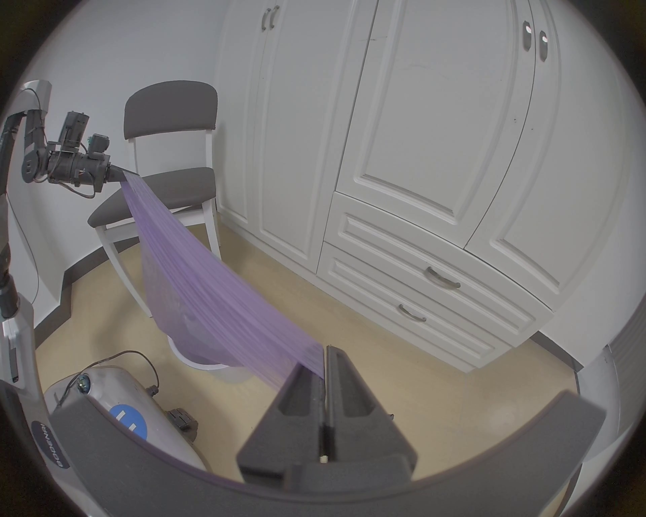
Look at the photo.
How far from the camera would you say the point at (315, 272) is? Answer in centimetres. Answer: 73.9 centimetres, roughly.
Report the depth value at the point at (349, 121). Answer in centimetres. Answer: Roughly 38.4 centimetres.
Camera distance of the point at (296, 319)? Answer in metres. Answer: About 0.651 metres from the camera.
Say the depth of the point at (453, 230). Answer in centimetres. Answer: I'd estimate 37.3 centimetres.
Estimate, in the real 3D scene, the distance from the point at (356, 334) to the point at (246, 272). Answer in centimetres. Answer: Close to 56.7 centimetres.
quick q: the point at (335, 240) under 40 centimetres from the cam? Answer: no
